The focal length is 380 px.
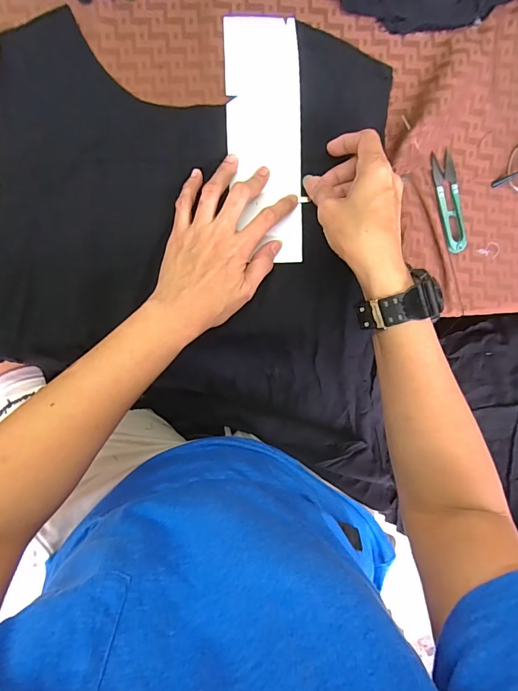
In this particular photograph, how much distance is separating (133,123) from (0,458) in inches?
12.12

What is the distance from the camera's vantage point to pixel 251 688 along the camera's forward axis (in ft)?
0.68

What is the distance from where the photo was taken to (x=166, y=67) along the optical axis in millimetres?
365

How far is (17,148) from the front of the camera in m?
0.34

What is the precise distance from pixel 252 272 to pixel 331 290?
84mm

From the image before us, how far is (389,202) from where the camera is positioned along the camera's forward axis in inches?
12.44

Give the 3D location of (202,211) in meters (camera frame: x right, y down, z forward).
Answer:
(-0.051, -0.123, 0.350)

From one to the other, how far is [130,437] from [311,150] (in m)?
0.40

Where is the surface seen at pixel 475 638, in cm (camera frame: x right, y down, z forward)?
(11.9, 16.1, 21.0)

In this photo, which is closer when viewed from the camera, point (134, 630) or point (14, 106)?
point (134, 630)

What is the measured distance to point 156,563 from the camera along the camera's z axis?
0.906 ft

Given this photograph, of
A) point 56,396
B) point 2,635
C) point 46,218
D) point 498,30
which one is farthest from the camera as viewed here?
point 498,30

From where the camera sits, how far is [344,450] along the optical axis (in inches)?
18.64

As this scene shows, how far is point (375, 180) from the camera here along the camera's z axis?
31.3cm

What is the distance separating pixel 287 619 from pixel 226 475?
0.590 ft

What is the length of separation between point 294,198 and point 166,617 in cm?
36.0

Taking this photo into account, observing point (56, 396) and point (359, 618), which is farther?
point (56, 396)

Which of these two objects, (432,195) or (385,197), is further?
(432,195)

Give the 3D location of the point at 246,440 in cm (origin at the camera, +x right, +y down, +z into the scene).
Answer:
(-1.6, 11.7, 47.1)

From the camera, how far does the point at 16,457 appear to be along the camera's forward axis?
265mm

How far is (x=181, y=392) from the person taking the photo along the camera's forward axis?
565mm

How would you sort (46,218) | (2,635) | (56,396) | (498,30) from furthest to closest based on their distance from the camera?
(498,30), (46,218), (56,396), (2,635)

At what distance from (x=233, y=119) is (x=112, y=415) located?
0.975ft
